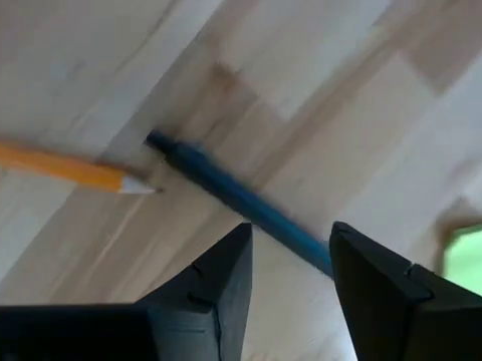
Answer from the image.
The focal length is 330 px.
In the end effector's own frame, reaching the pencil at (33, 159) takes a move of 9 centimeters to the left, 2 centimeters up and 1 centimeter forward.
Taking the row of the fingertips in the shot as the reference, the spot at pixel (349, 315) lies below it.
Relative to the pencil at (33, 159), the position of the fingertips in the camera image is lower.
